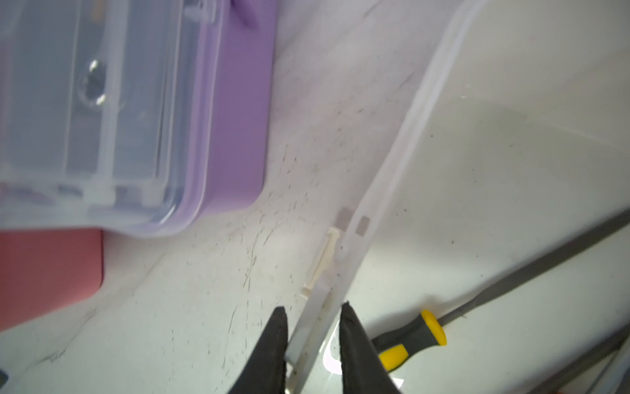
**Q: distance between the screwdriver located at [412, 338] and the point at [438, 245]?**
I get 5.5 cm.

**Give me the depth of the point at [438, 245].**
Maybe 13.4 cm.

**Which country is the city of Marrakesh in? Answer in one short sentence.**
Marrakesh is in Morocco.

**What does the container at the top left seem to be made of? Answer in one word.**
Plastic

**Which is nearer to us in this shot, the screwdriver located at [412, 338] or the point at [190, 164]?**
Closer: the point at [190, 164]

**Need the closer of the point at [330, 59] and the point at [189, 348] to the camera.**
It looks like the point at [330, 59] is nearer.

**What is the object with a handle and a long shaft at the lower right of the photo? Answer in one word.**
Screwdriver

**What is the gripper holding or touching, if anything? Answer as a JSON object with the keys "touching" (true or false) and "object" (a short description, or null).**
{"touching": true, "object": "rim of a white bin"}

